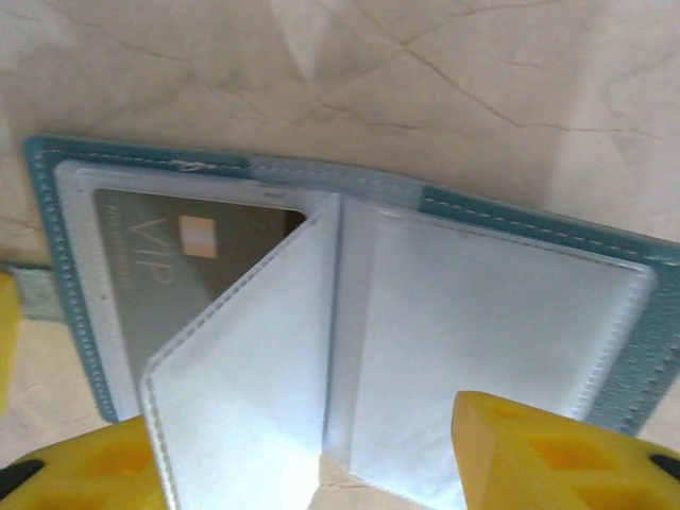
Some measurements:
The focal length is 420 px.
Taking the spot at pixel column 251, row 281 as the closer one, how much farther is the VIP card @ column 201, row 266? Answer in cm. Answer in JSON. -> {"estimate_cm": 3.8}
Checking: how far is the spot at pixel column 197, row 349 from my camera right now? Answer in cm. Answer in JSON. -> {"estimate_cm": 6.2}
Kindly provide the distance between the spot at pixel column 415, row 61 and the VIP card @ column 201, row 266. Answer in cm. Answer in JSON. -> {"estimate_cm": 7.2}
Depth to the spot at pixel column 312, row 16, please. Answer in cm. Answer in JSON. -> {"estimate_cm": 8.6}
